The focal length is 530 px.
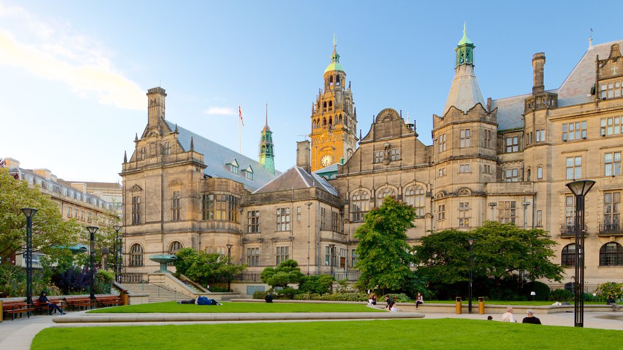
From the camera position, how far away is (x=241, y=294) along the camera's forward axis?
1987 inches

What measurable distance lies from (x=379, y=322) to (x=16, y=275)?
2358 cm

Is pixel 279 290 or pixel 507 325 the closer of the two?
pixel 507 325

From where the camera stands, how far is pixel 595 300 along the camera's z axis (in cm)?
3894

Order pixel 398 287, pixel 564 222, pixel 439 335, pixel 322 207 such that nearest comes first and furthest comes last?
pixel 439 335
pixel 398 287
pixel 564 222
pixel 322 207

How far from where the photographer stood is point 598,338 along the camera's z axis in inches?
650

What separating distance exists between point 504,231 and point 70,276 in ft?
102

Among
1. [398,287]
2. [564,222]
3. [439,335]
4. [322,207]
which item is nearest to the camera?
[439,335]

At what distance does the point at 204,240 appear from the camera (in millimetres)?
55156

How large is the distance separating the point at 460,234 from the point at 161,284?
84.8 ft

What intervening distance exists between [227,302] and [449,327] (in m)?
22.8

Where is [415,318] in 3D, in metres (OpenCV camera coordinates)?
(5.12, 7.05, 26.17)

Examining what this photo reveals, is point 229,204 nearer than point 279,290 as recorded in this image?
No

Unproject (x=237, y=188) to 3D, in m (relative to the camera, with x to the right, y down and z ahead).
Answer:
(-7.94, 1.47, 57.34)

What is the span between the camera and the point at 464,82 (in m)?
51.9

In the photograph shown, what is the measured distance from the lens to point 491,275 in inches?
1657

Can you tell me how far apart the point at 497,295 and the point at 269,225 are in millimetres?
23748

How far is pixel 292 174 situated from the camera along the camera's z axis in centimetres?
5647

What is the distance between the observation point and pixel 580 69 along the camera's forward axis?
49188 mm

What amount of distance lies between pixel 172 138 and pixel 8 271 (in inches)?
1057

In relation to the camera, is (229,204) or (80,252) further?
(229,204)

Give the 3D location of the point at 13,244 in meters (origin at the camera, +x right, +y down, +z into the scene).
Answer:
(-20.34, 4.76, 36.47)

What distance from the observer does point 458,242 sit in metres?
40.7
